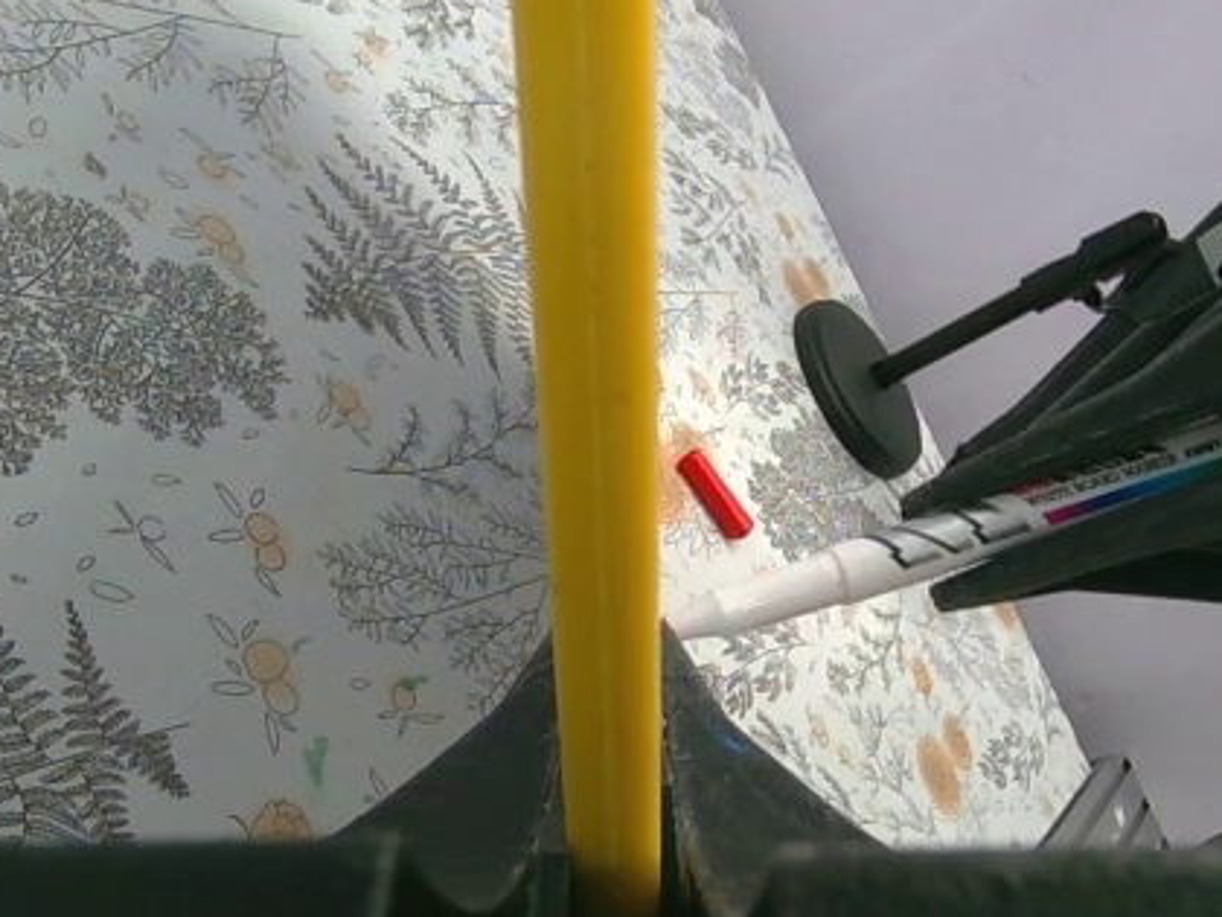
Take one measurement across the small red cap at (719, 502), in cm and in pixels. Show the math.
Real size ≈ 4.2 cm
Endpoints: (685, 454), (743, 534)
Size in the image = √((743 - 685)² + (534 - 454)²) = 99 px
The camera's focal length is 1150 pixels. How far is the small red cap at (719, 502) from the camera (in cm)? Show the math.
Depth = focal length · real size / size in the image = 1150 · 4.2 / 99 = 48.8 cm
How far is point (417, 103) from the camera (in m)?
0.445
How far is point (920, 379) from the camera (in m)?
0.819
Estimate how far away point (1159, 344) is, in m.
0.225
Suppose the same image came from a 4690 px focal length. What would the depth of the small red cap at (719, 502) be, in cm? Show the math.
Depth = focal length · real size / size in the image = 4690 · 4.2 / 99 = 199.0 cm
